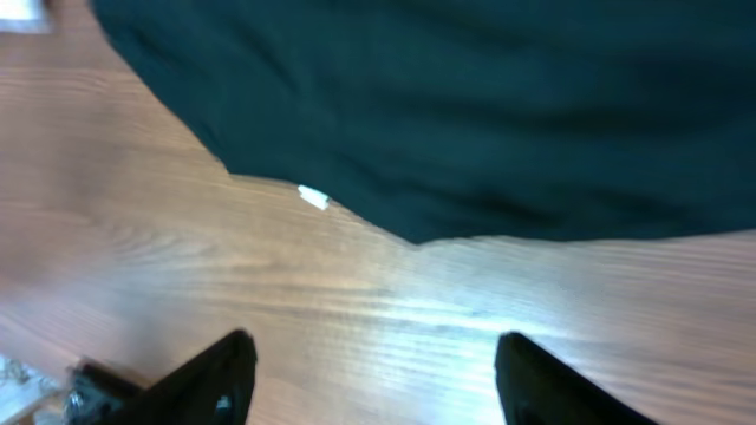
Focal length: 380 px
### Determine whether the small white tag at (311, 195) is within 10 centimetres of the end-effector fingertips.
no

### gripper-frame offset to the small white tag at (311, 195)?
left 5.3 centimetres; down 4.7 centimetres; forward 21.7 centimetres

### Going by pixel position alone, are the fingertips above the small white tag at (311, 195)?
no

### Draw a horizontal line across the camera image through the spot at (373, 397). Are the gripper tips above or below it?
above

